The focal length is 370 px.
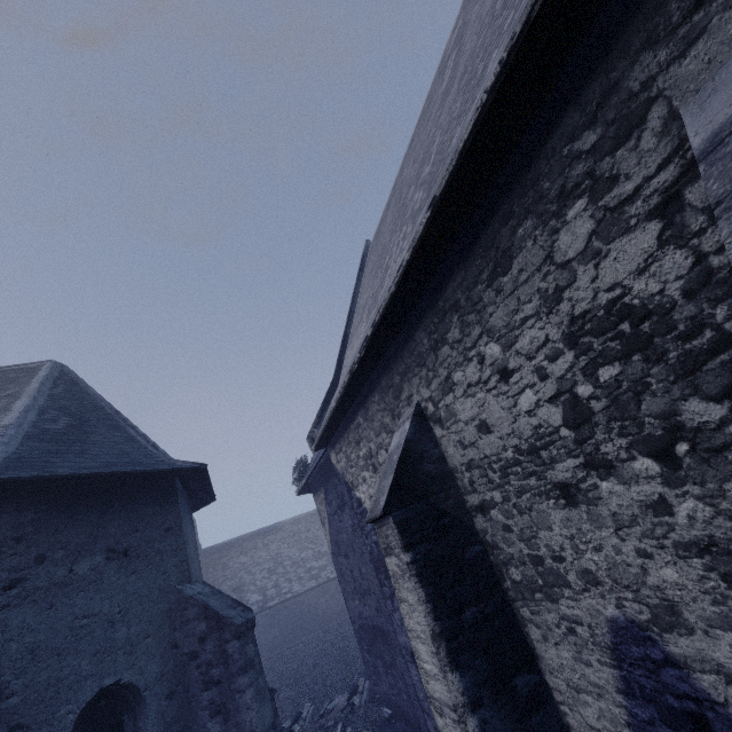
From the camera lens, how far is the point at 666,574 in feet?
8.21

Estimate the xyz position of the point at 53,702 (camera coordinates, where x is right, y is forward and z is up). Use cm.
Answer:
(-435, 510, -469)

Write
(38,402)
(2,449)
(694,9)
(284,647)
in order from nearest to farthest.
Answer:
1. (694,9)
2. (2,449)
3. (38,402)
4. (284,647)

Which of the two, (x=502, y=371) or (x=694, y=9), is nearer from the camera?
(x=694, y=9)

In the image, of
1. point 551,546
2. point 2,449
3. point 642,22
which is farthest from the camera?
point 2,449

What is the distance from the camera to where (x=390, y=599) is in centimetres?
722

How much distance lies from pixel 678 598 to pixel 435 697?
8.47 feet

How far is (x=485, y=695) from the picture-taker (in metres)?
3.52

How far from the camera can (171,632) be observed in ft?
21.8

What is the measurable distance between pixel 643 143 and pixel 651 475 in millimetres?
2105

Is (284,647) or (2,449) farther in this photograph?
(284,647)

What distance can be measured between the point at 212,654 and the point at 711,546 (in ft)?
25.1

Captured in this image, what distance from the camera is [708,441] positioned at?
2157 mm

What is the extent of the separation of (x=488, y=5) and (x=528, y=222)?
4.28 m

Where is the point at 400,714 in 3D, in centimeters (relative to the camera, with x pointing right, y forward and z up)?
(95, 996, -946)

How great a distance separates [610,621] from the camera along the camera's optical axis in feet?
9.68

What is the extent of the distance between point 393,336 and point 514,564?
10.2 feet

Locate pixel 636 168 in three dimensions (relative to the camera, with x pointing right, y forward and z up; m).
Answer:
(1.65, 2.24, 1.20)

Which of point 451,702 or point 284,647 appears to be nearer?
point 451,702

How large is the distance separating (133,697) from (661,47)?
31.6ft

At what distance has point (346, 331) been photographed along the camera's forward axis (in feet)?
36.3

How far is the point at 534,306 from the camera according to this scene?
10.0 feet

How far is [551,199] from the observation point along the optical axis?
2.76 m
